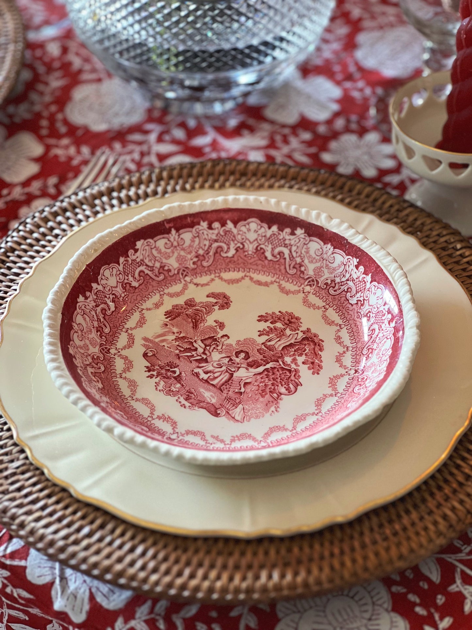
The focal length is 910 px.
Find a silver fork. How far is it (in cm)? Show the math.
Location: (96, 171)
Edges: (61, 196), (122, 156)
Size in pixels = sqrt((122 - 61)^2 + (196 - 156)^2) = 73 px
Physical size ≈ 4.5 cm
Distance from the camera = focal length * physical size / size in pixels = 910 * 4.5 / 73 = 56.1 cm
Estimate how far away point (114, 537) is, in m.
0.354
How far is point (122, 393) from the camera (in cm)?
40.0
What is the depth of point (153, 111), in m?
0.616
